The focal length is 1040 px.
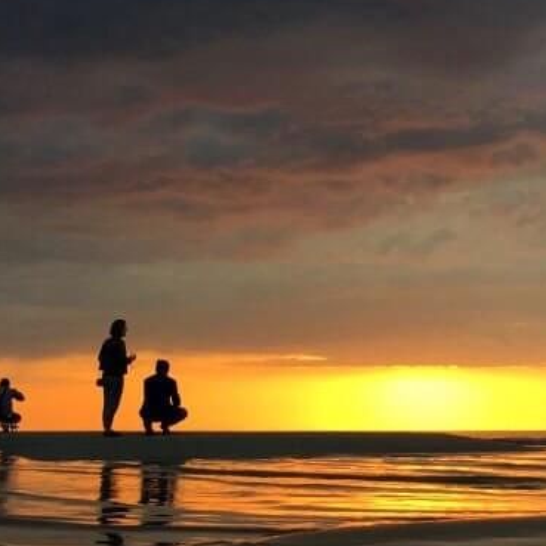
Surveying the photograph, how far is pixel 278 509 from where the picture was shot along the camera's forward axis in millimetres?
7984

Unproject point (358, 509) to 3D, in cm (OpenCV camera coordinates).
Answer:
(66, 182, 794)

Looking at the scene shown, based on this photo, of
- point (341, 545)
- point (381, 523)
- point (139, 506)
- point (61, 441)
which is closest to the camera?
point (341, 545)

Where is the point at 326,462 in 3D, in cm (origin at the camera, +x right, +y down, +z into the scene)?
(89, 318, 1737)

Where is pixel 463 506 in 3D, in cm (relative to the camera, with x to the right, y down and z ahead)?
(152, 187, 822)

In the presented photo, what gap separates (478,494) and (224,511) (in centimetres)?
300

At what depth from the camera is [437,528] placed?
6.44 m

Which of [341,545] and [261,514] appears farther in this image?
[261,514]

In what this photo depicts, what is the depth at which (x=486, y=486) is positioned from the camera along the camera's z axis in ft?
36.2

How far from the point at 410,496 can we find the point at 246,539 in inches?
147

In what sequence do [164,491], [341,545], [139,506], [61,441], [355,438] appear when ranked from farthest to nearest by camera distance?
[355,438] > [61,441] > [164,491] > [139,506] > [341,545]

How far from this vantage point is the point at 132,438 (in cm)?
1983

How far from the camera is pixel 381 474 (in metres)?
13.4

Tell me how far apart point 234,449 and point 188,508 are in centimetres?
1187

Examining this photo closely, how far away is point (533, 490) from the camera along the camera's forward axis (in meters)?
10.4

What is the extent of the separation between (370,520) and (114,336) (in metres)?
15.3

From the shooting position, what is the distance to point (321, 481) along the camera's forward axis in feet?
39.0

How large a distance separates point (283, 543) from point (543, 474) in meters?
8.78

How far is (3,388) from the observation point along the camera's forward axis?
2560cm

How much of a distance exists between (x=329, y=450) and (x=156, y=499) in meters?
14.1

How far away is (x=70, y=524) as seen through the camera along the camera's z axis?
6643 millimetres

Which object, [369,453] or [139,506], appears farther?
[369,453]

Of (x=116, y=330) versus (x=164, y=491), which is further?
(x=116, y=330)
